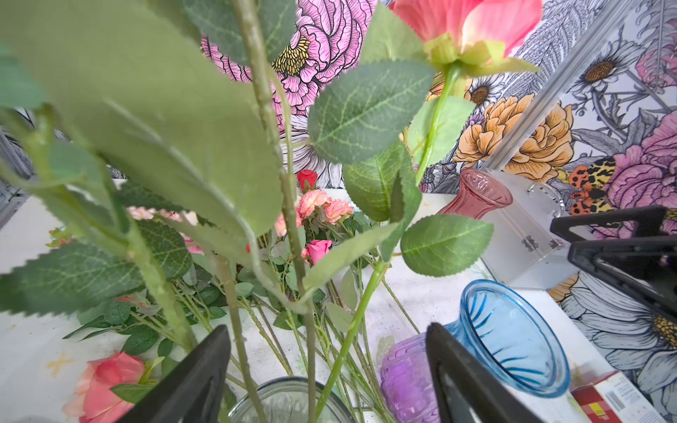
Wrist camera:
Suppose the blue vase at column 501, row 329 and the pink vase at column 483, row 196 were aligned directly in front of the lens, one behind the other. Which would be hidden, the pink vase at column 483, row 196 or the blue vase at column 501, row 329?
the pink vase

Would the pink vase at column 483, row 196 be in the half of this photo touching the neighbouring image if the neighbour went on the left?
no

Turn the image a quarter turn counterclockwise. Which of the blue vase at column 501, row 329 or the pink vase at column 483, row 196 would then be further left?
the pink vase

